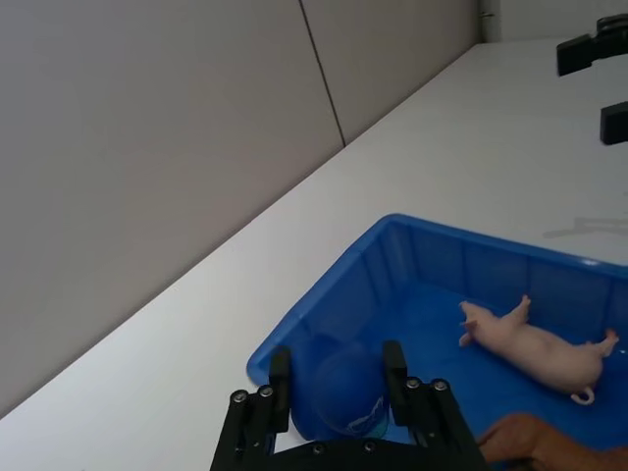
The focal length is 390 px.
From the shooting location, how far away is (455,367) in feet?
0.934

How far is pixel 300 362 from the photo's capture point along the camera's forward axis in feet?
0.573

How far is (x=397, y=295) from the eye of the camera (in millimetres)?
354

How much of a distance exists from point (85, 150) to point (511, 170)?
0.464m

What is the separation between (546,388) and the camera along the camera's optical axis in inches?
9.97

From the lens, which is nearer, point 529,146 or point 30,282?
point 30,282

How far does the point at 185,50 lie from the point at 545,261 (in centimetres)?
41.2

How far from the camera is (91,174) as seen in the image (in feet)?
1.308

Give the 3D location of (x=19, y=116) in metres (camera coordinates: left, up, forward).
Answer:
(0.269, 0.103, 0.347)

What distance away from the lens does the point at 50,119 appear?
36.3 centimetres

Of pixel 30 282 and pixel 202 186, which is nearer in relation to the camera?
pixel 30 282

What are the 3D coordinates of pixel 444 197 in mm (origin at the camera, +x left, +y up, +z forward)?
(-149, 37, 445)

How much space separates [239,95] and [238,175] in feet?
0.334

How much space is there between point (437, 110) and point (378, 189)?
0.219m

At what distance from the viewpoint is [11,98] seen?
0.340 meters

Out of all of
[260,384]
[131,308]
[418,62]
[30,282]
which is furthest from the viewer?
[418,62]

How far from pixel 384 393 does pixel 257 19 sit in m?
0.471

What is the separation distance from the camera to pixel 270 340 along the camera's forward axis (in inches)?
10.66

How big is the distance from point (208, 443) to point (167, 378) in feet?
0.294

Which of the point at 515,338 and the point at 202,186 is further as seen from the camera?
the point at 202,186

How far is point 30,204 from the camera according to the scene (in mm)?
369

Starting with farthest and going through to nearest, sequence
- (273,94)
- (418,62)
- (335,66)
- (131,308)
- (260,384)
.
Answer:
1. (418,62)
2. (335,66)
3. (273,94)
4. (131,308)
5. (260,384)

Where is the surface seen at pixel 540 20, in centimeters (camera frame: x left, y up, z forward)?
(-41.2, 38.5, 70.3)
